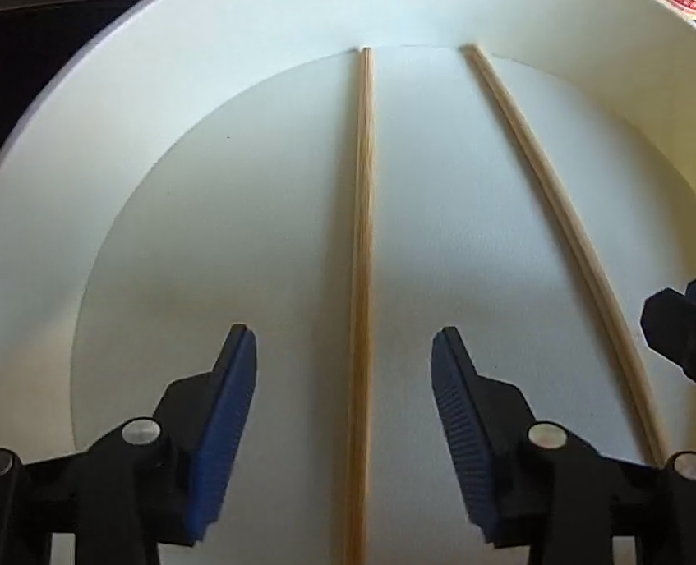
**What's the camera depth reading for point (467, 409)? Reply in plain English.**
The camera is 9.2 cm from point (467, 409).

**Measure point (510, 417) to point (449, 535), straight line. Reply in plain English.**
Roughly 7.9 cm in a straight line.

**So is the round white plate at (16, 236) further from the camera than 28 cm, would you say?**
No.

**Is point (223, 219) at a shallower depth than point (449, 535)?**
No.

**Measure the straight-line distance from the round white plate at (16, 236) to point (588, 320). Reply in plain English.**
I'd say 18.5 cm.

